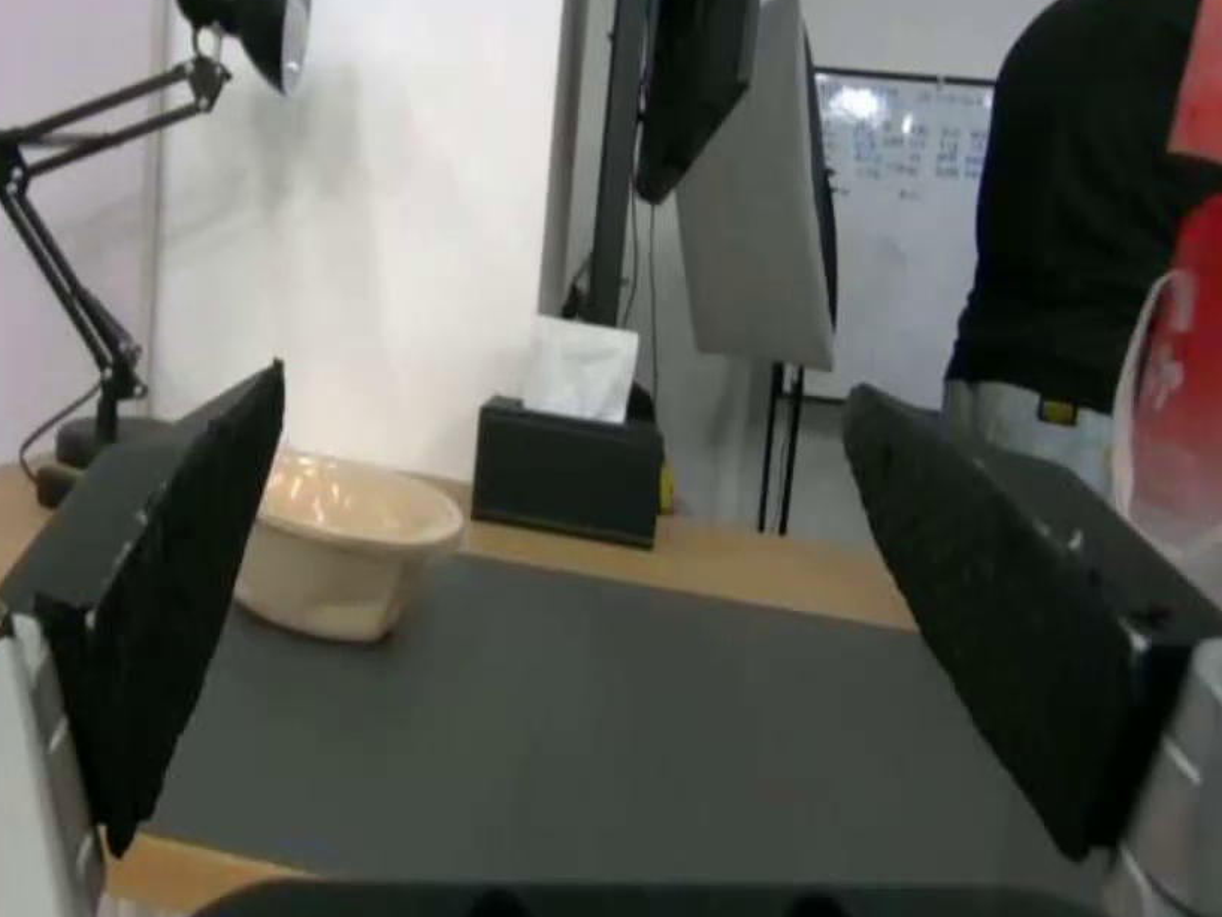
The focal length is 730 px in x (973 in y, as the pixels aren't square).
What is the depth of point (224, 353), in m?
1.001
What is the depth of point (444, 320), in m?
0.959
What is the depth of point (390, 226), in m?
0.963
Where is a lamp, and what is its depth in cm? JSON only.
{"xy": [260, 6], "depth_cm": 78.4}
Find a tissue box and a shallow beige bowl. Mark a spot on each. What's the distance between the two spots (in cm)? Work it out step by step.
Tissue box: pixel (553, 472), depth ≈ 78.3 cm
Shallow beige bowl: pixel (344, 539), depth ≈ 43.5 cm
Difference in the image plane ≈ 15.0 cm
Depth difference = 78.3 − 43.5 = 34.8 cm
Straight-line distance = √(difference in the image plane² + depth difference²) = √(15.0² + 34.8²) = 37.9 cm
